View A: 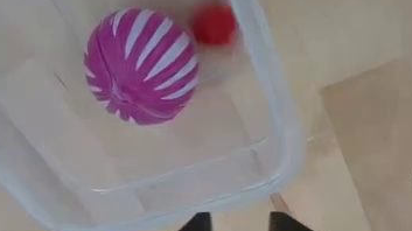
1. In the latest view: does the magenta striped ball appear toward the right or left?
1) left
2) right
1)
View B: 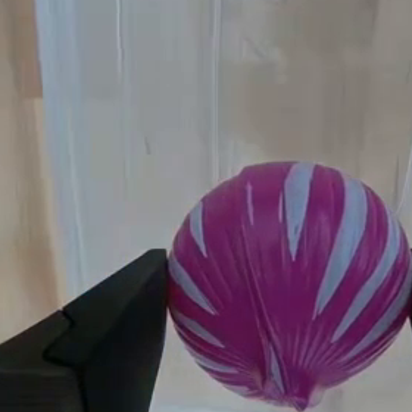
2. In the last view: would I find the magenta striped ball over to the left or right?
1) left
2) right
2)
